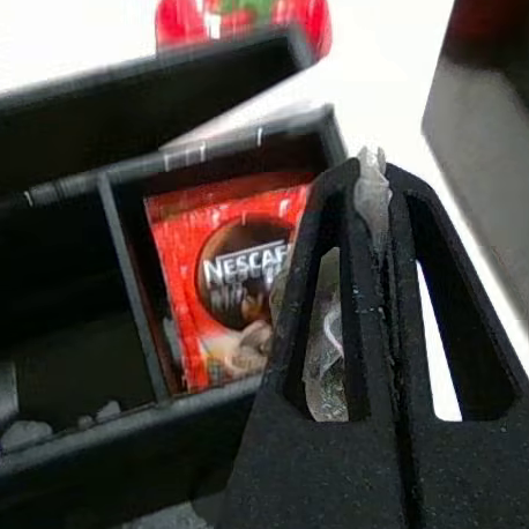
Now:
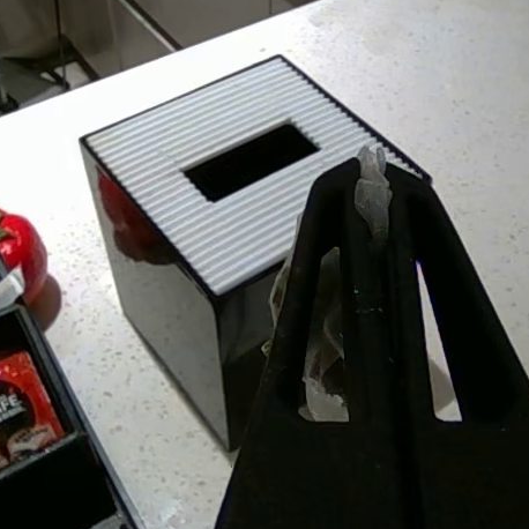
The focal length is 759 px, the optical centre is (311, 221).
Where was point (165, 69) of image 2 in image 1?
out of view
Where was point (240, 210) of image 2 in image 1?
out of view
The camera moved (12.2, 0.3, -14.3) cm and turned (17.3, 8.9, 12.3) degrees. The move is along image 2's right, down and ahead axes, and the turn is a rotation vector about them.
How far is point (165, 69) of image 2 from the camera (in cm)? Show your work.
Same point in image 1: out of view, so can't triangulate
Depth ≈ 68.4 cm
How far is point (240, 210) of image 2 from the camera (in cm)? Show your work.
Same point in image 1: out of view, so can't triangulate
Depth ≈ 36.4 cm
